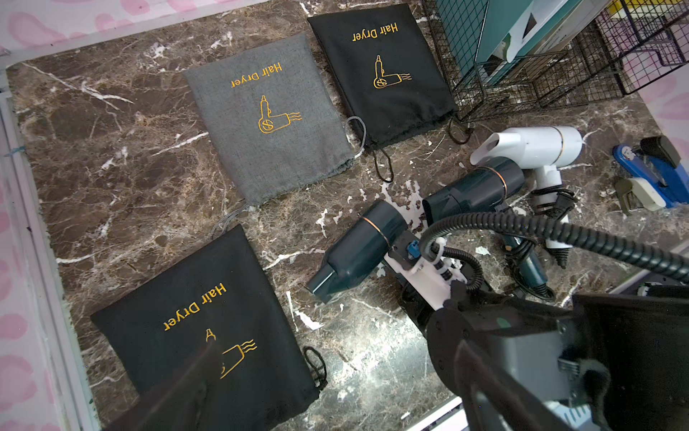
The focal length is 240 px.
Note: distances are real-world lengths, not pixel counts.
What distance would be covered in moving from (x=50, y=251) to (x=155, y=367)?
21.0 cm

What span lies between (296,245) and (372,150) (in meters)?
0.195

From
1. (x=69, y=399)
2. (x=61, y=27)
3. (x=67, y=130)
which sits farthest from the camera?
(x=61, y=27)

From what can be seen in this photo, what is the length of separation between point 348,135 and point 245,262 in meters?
0.256

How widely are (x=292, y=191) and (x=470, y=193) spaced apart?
0.894 feet

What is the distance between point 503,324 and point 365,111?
1.146 ft

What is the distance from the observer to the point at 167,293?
0.330 meters

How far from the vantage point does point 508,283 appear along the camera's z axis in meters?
0.409

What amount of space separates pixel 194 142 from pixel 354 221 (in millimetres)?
279

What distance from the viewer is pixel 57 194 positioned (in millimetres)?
343

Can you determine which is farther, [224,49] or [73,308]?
[224,49]

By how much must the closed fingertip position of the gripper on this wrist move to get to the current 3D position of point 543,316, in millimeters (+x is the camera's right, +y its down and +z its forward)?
(155, 20, 84)

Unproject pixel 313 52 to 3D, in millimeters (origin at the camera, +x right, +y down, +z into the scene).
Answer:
(-41, -276, 438)

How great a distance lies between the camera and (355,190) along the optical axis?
15.82 inches

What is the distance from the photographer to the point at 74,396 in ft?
1.026

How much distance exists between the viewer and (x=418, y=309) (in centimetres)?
29.3

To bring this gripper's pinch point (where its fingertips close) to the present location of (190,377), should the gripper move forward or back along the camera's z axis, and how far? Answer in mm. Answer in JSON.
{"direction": "back", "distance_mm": 21}

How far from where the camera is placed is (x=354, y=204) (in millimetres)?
397

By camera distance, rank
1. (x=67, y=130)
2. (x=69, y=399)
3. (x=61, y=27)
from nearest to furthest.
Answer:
(x=69, y=399) → (x=67, y=130) → (x=61, y=27)

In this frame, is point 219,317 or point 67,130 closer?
point 219,317

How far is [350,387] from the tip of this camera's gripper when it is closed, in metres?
0.315

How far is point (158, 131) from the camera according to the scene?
0.377 m

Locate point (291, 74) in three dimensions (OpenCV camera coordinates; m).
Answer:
(-0.076, -0.222, 0.409)

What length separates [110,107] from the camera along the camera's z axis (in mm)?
374

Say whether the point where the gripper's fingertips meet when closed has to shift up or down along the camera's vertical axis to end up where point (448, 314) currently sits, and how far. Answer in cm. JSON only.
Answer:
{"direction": "down", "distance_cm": 2.1}

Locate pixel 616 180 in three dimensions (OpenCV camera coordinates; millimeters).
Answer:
(554, -64, 475)

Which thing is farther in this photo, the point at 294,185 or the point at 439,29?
the point at 439,29
